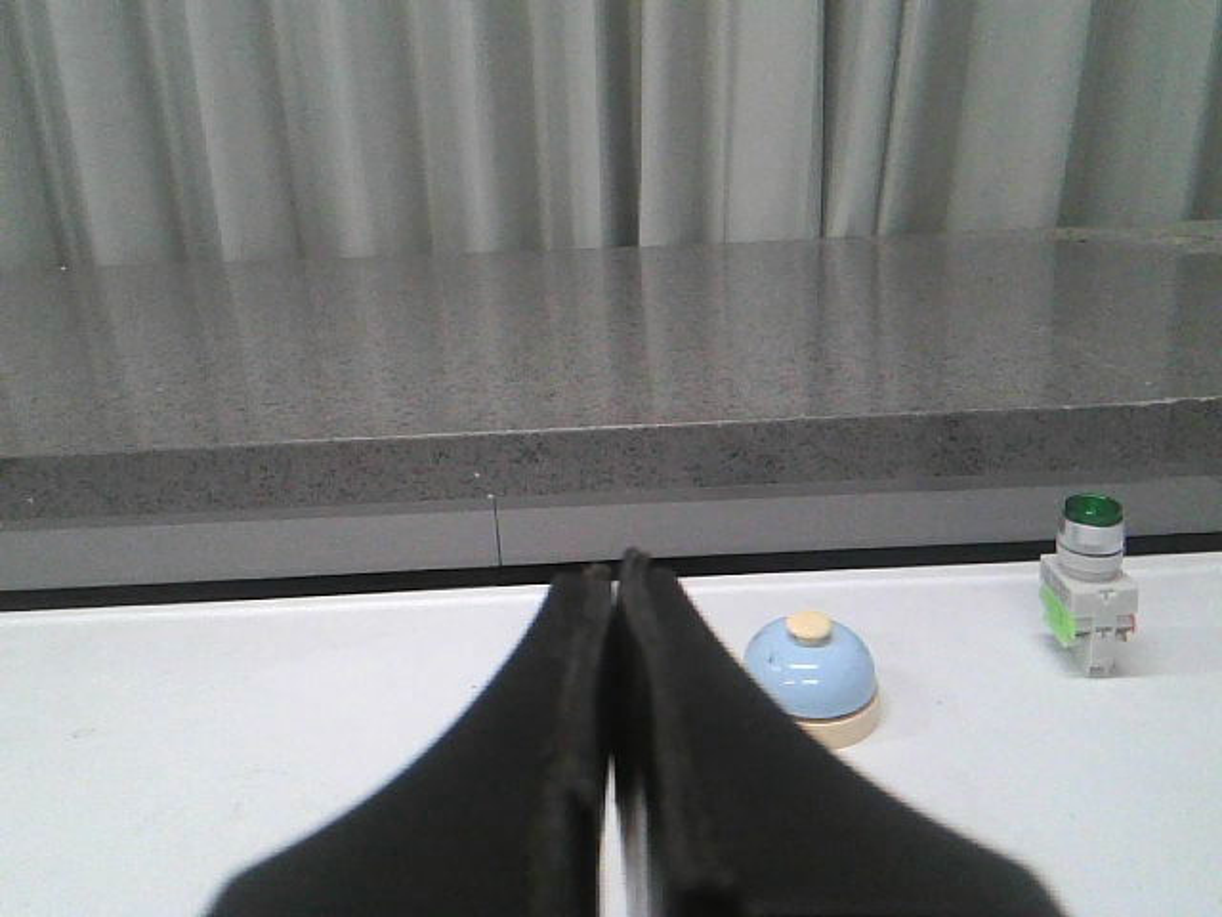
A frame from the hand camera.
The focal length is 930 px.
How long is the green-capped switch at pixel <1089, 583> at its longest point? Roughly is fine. It's 85 millimeters long.
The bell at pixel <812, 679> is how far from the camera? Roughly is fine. The depth is 402 millimeters.
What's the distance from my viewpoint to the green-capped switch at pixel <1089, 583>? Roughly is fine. Close to 431 millimeters.
